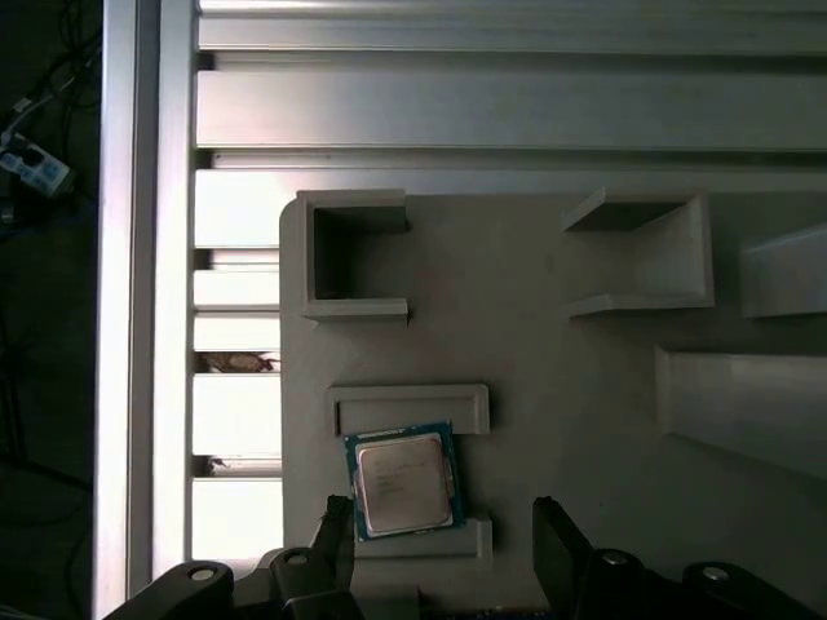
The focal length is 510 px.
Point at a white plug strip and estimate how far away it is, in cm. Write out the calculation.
Position in the image: (49, 177)
Opposite edges: (28, 183), (48, 153)
Span in pixels = sqrt((48 - 28)**2 + (183 - 153)**2) = 36 px
Actual span ~ 7.2 cm
Depth = focal length * actual span / span in pixels = 510 * 7.2 / 36 = 102.0 cm
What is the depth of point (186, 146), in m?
0.198
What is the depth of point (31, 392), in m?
1.017
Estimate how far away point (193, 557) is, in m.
0.193
